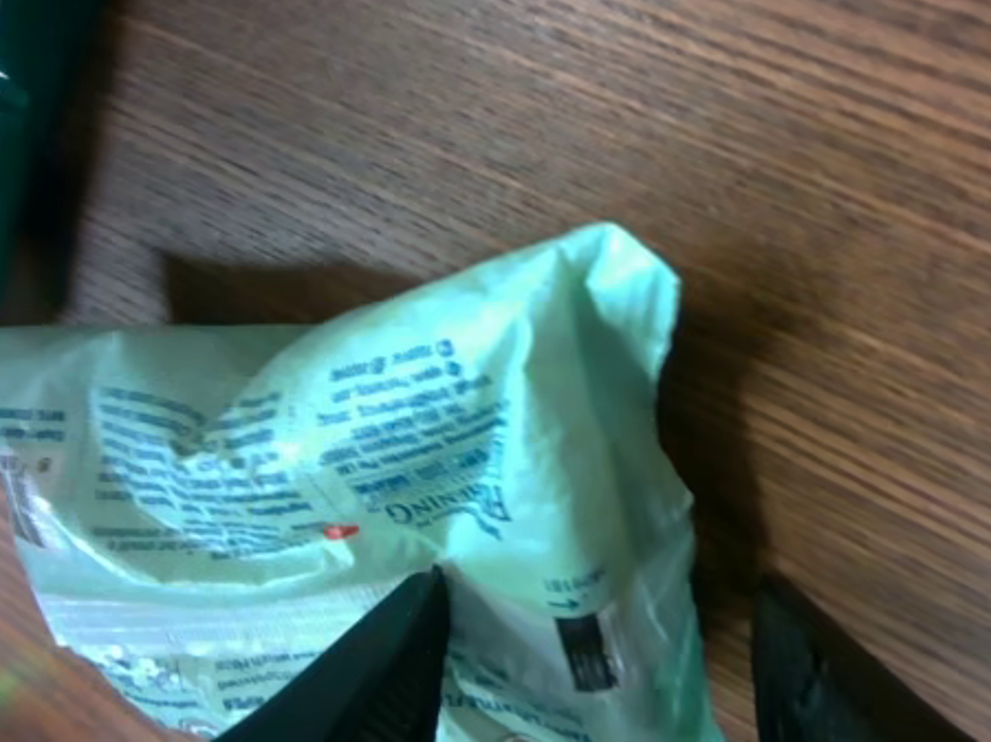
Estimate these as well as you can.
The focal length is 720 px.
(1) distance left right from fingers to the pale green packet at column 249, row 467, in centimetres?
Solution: 4.5 cm to the left
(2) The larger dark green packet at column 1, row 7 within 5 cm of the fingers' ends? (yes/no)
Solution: No
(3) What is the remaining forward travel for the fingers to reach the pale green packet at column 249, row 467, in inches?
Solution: 0.2 in
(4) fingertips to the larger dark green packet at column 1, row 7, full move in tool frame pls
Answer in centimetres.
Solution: 8.3 cm to the left, 7.3 cm up, 3.7 cm forward
